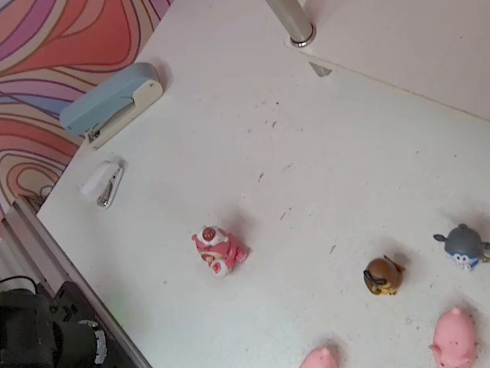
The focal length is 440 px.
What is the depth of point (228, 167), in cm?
54.9
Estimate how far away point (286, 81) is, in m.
0.557
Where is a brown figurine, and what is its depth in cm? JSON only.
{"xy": [382, 275], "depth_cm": 38.1}
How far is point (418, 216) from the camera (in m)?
0.423
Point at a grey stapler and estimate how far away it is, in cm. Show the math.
Position in the image: (111, 105)
Edges: (72, 133), (157, 75)
Size in pixels = √((157 − 72)² + (133 − 75)²) = 103 px
Real size ≈ 14.6 cm
Distance = focal length × real size / size in pixels = 440 × 14.6 / 103 = 62.4 cm
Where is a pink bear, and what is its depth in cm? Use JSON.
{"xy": [452, 348], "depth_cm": 35.0}
